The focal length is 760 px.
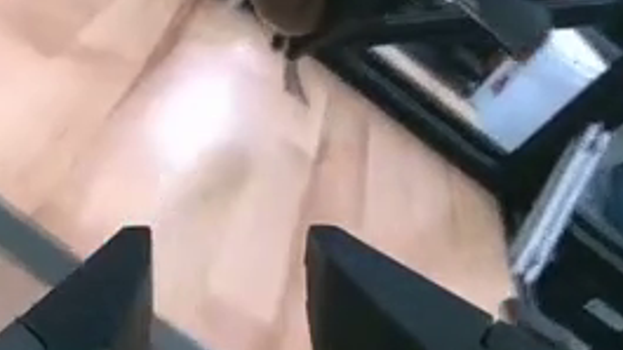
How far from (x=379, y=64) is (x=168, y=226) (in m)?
0.394

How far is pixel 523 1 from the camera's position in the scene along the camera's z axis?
14.45 inches

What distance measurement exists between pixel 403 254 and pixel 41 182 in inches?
10.88

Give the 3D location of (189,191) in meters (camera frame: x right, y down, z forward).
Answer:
(-0.070, 0.009, 0.427)

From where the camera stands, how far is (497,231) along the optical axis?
27.23 inches

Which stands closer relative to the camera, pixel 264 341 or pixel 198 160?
pixel 264 341

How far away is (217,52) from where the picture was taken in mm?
573

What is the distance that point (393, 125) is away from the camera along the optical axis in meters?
0.708

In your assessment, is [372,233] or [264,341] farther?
[372,233]

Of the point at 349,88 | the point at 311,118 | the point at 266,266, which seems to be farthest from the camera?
the point at 349,88

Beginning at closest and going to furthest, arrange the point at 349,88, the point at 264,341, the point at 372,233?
the point at 264,341 → the point at 372,233 → the point at 349,88

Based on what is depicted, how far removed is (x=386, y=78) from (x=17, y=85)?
41.6 centimetres

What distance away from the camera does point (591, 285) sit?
775 millimetres

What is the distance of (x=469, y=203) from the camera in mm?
695

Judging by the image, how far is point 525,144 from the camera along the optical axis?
73.4cm

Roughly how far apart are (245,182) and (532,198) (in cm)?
32.9

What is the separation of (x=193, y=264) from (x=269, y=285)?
0.049 m

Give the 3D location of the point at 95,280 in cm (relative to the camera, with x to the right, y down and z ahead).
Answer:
(-2.4, 1.2, 8.4)

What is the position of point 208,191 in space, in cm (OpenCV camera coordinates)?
(-6.1, 0.9, 44.0)

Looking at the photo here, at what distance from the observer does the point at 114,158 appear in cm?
40.0

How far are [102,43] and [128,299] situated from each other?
0.422 m

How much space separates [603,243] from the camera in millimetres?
780
